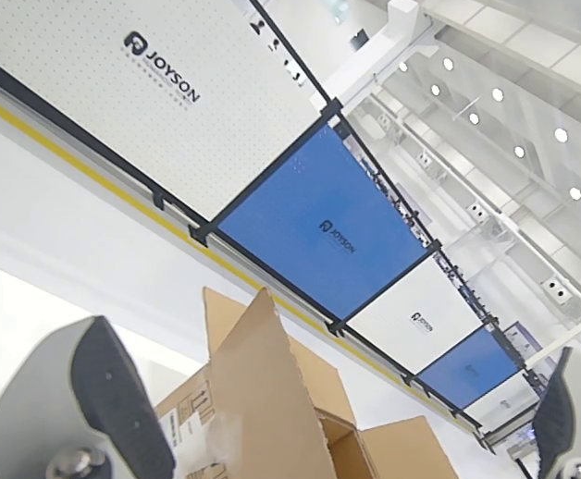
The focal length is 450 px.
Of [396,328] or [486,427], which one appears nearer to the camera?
[396,328]

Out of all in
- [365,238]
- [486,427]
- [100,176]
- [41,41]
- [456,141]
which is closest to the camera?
[41,41]

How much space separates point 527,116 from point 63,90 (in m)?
8.183

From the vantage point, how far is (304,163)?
2.896 metres

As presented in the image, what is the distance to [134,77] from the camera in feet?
7.870

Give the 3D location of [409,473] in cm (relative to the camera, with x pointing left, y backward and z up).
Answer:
(-17.8, -60.1, -35.1)

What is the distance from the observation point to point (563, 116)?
7699 millimetres

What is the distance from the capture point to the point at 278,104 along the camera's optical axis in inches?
104.29

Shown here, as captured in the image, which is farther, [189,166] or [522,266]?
[522,266]

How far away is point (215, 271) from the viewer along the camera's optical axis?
282.4 centimetres

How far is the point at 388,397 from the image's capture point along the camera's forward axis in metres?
3.754

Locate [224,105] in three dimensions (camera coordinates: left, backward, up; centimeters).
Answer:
(34.6, -258.1, 70.2)

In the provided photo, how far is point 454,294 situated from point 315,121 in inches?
89.33

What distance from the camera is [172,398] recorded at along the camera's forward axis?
48.9cm

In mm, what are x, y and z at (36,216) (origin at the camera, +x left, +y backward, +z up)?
(983, -1838, 82)

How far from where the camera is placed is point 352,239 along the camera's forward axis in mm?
3336

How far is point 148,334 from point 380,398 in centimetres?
238.8

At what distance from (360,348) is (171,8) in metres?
3.026

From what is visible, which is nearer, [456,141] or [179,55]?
[179,55]

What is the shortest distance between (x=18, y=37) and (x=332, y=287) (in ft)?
7.923

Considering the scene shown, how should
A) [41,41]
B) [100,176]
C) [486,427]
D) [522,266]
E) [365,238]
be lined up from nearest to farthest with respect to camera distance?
[41,41] → [100,176] → [365,238] → [486,427] → [522,266]

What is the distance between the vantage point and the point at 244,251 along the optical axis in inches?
124.61

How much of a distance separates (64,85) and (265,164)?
1.078 metres
